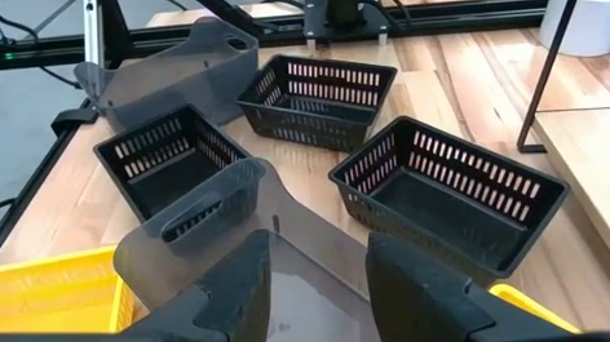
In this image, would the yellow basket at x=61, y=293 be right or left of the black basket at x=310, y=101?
left
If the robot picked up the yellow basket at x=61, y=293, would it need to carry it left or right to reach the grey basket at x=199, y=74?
right
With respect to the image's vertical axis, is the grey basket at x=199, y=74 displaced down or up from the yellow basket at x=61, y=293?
up
